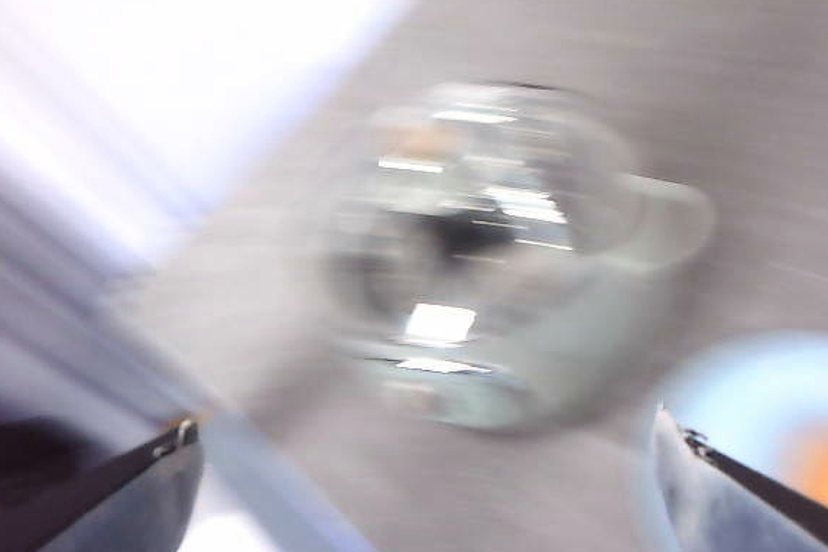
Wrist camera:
Are the gripper fingertips closer than 200 mm to the plate at [769, 405]?
(a) No (b) Yes
(a)

Would the gripper still be short of the lid at [473, 230] after advancing 300 mm in the direction it points?
(a) Yes (b) No
(a)

left or right of the gripper, the lid at [473, 230]?
(a) left (b) right
(b)

